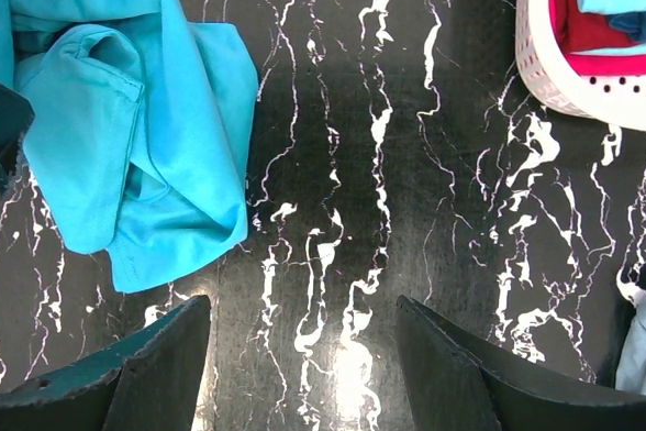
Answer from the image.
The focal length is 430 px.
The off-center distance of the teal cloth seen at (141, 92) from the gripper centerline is 11 centimeters left.
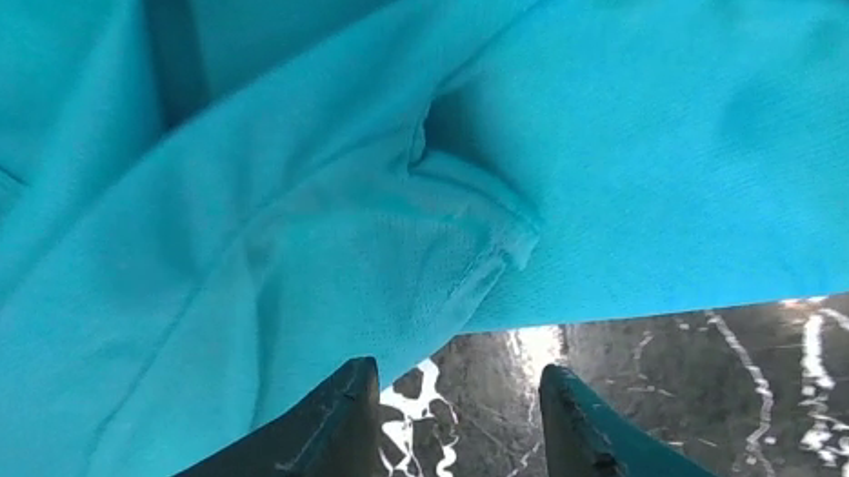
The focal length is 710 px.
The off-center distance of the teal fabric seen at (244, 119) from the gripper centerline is 5 centimeters left.
